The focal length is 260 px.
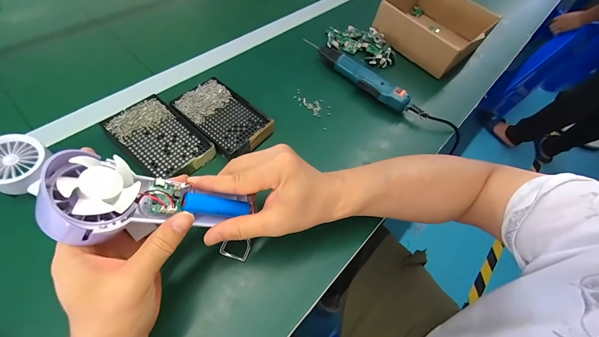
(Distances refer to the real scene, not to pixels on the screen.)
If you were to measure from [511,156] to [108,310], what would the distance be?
1970mm

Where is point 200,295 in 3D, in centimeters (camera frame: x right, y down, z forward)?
(-11.0, 14.0, 29.1)

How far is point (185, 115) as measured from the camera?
39.2 centimetres

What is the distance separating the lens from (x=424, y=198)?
317 millimetres

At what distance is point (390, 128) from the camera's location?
46.7cm

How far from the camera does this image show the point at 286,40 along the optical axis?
1.753 feet

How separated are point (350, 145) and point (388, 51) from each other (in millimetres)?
249

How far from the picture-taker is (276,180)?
9.54 inches

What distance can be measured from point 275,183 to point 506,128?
1822 mm

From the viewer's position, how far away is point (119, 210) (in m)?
0.197

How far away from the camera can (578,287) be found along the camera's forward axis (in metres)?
0.229

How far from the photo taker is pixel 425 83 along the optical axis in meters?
0.551

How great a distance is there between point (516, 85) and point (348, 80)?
146.0cm

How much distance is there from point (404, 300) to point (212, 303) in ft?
1.032

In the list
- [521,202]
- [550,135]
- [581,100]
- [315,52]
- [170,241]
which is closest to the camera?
[170,241]

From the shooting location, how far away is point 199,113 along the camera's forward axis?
15.74 inches

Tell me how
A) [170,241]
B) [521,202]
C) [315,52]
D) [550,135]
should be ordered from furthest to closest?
[550,135] > [315,52] > [521,202] > [170,241]

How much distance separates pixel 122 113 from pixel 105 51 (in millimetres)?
191

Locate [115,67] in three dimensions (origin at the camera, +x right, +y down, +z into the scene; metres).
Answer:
(-0.325, -0.179, 0.465)

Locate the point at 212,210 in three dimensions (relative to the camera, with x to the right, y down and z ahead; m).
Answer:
(-0.084, 0.041, 0.254)

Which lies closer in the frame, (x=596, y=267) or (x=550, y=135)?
(x=596, y=267)

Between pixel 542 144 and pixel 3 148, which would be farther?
pixel 542 144

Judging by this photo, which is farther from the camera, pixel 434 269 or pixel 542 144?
pixel 542 144
